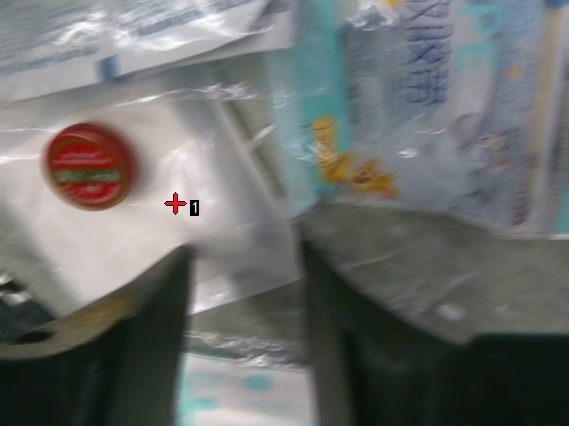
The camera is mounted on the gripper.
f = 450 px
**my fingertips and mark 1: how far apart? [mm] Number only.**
29

